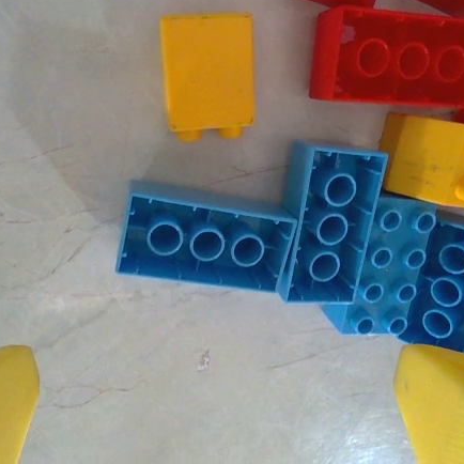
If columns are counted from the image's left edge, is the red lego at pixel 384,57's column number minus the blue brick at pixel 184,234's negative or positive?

positive

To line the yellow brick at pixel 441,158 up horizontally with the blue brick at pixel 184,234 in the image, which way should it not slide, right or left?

right

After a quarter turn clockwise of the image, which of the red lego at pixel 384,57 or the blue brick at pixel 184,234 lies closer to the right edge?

the red lego

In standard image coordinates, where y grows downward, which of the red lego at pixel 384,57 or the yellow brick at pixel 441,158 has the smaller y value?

the red lego

